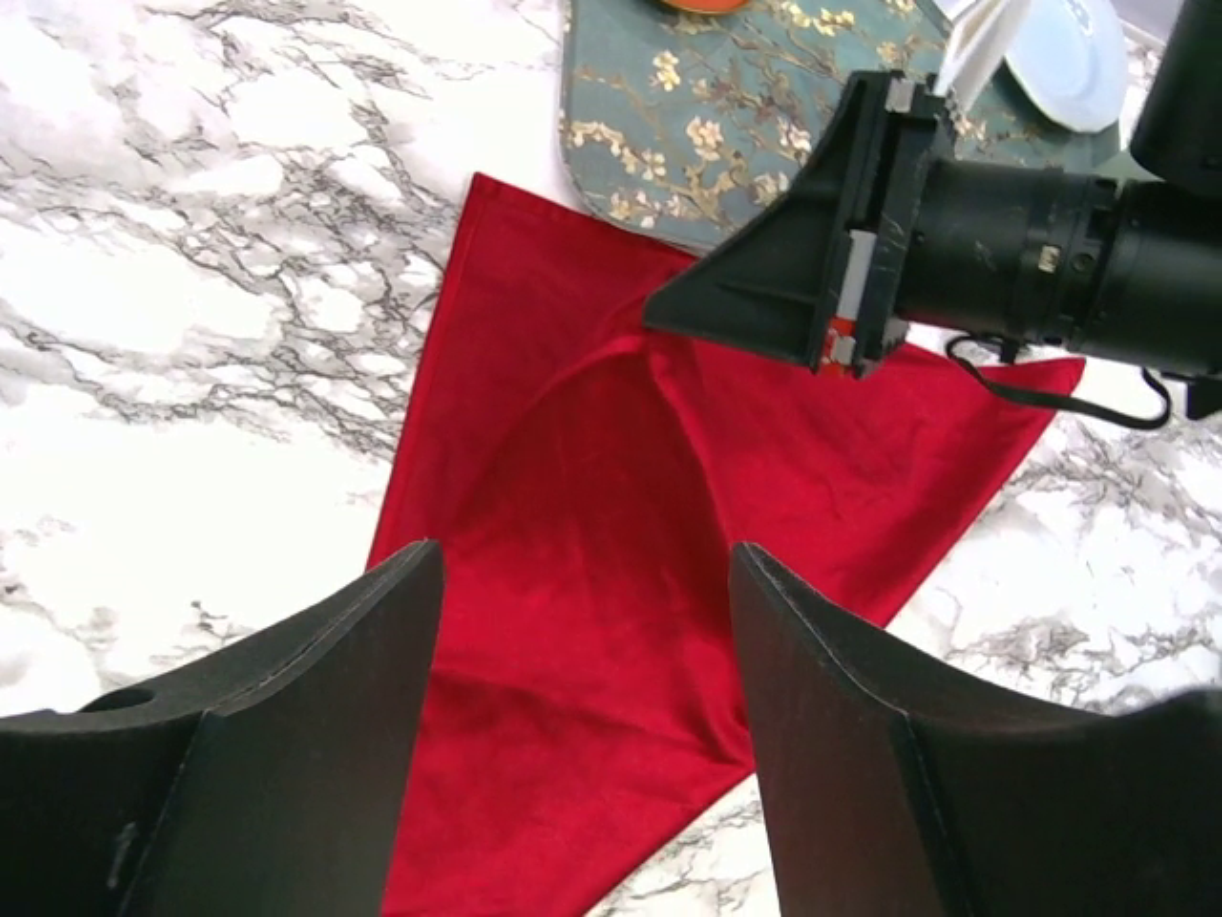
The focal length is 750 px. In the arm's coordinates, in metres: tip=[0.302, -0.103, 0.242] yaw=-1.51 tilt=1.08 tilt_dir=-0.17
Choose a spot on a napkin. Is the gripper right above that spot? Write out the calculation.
Napkin: at (575, 438)
Spot straight below the gripper: (418, 574)
Error right in the picture ≈ 0.076 m
Error up in the picture ≈ 0.069 m
Picture right, in the arm's axes = (cos(yaw), sin(yaw)) = (cos(-1.51), sin(-1.51)) = (0.061, -0.998)
Picture up, in the arm's axes = (-sin(yaw), cos(yaw)) = (0.998, 0.061)
Move = error right × picture right + error up × picture up = 0.076 × (0.061, -0.998) + 0.069 × (0.998, 0.061) = (0.073, -0.072) m
Goal = tip + move = (0.302, -0.103) + (0.073, -0.072) = (0.375, -0.175) m
Length of the move = √(0.073² + (-0.072)²) = 0.103 m
Lined up (within 0.02 m)? 0.103 ≥ 0.02, so no
